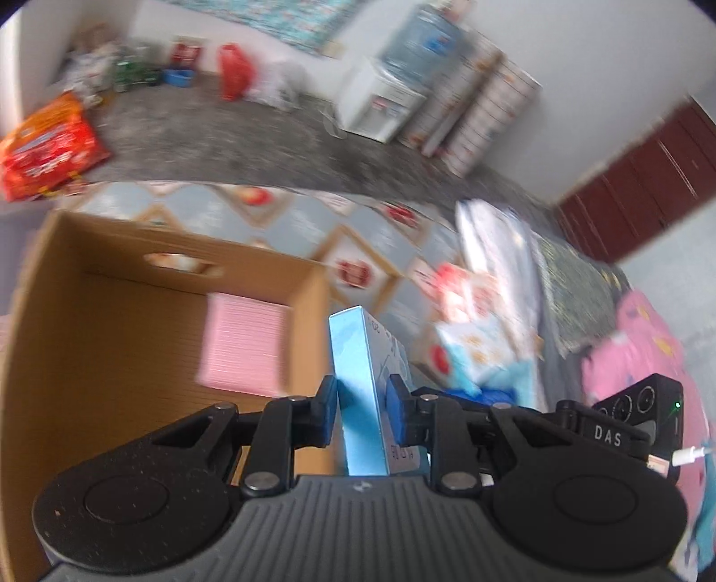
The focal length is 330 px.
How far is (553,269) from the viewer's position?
69.9cm

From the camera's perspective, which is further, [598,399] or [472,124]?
[472,124]

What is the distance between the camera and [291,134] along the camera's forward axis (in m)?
1.278

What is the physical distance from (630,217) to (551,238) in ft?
6.986

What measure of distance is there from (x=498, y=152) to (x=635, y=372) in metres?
1.879

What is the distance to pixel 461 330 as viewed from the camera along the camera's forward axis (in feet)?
1.560

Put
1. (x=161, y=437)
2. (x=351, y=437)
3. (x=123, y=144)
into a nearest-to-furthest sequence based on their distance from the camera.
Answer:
(x=161, y=437) < (x=351, y=437) < (x=123, y=144)

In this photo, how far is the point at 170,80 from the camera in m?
1.059

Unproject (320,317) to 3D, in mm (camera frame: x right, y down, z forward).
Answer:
(-36, 8, 296)

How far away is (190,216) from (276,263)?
183 millimetres

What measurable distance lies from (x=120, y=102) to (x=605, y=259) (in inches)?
130.61

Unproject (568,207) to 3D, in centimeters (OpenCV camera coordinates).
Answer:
(185.8, -89.8, 248.8)

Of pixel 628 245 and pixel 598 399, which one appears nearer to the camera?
pixel 598 399

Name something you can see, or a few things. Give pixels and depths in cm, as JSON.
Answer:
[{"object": "small blue-and-white carton", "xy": [358, 394], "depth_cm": 14.2}, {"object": "open cardboard box", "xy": [103, 286], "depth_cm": 29.2}, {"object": "floor mat", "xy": [287, 214], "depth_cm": 47.5}]

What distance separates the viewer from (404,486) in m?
0.059

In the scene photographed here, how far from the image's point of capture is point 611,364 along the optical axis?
0.643 metres

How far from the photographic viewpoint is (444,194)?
1.674m

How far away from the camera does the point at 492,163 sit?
211.8 cm
